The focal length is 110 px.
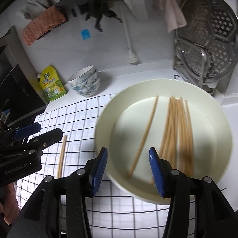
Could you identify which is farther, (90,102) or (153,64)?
(153,64)

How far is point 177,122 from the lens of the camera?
0.812ft

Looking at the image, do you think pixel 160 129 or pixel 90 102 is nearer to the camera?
pixel 160 129

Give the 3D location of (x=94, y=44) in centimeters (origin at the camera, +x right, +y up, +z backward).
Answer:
(-10.7, 31.0, -38.7)

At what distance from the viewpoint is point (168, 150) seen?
214 millimetres

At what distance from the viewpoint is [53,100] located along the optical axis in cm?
53.7

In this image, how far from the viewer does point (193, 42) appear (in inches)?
9.54

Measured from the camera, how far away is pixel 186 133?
220 mm

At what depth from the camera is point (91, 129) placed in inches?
13.25

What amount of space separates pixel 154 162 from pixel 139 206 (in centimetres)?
16.4

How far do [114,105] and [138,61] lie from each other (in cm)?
29.5

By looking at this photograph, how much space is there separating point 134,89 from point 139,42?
0.832 ft

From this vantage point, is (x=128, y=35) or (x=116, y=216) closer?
(x=116, y=216)

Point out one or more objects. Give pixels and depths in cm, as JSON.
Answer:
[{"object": "cream basin", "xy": [224, 117], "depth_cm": 16.5}, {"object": "yellow pouch", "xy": [51, 82], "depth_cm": 48.3}, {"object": "perforated steamer tray", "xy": [208, 45], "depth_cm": 18.6}, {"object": "checked cloth", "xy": [76, 117], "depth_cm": 38.8}]

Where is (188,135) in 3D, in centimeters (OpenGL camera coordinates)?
(15.6, -3.6, -21.6)

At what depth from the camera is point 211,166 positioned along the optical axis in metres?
0.16

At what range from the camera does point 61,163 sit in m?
0.28

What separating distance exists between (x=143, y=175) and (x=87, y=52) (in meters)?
0.49
